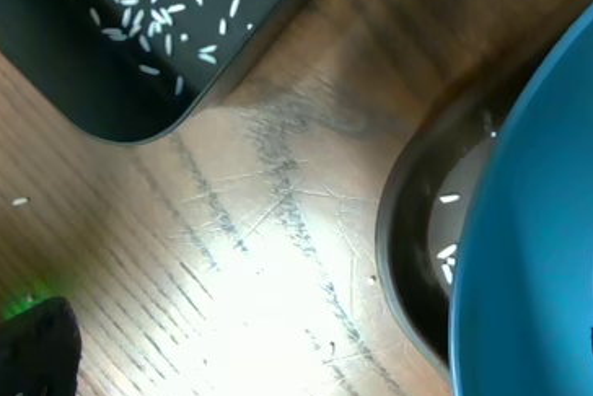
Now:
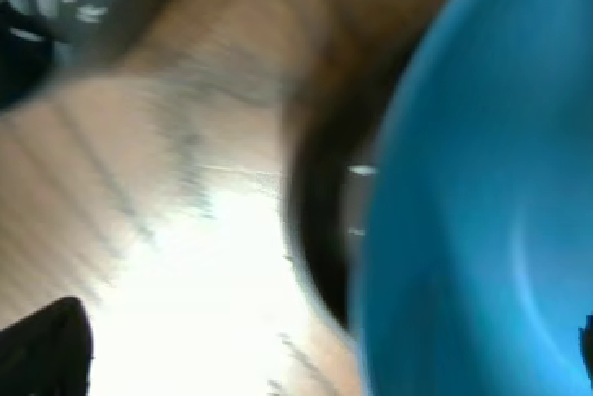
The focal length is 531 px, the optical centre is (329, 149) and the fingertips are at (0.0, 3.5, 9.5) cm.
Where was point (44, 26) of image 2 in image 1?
[167, 63]
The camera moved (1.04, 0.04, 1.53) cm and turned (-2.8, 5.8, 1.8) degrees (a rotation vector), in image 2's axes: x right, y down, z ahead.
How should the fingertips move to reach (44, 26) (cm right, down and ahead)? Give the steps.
Match in image 1: (167, 63)
Lens distortion: small
Without the rotation = (167, 63) rotated by (2.8, -5.8, -1.8) degrees = (101, 39)
Shift in x = 101 - 44 = 57 px
Pixels from centre = 101 - 329 = -228 px
Depth = (focal length * move right - pixels from centre * move ahead) / shift = (531 * 1.04 - (-228) * 1.53) / 57 = (552.24 - (-348.84)) / 57 = 901.08 / 57 = 15.8 cm
Right of the camera = (x - centre x) * depth / focal length = (44 - 329) * 15.8 / 531 = -8.5 cm
Down from the camera = (y - centre y) * depth / focal length = (26 - 149) * 15.8 / 531 = -3.7 cm
Offset = (right, down, depth) - fingertips = (-8.5, -3.7, 15.8) - (0.0, 3.5, 9.5) = (-8.5, -7.2, 6.3) cm
Would closing now pinch that exact spot? no
